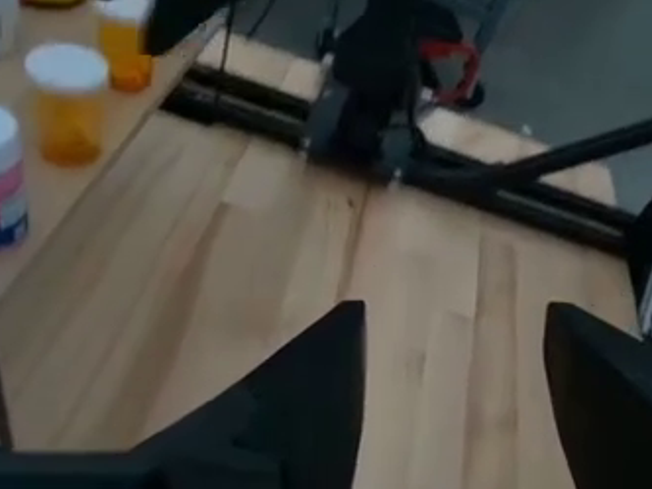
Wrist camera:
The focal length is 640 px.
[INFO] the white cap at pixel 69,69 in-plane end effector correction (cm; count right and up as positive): (-21.5, 1.4)
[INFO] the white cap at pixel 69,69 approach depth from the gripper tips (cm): 29.4
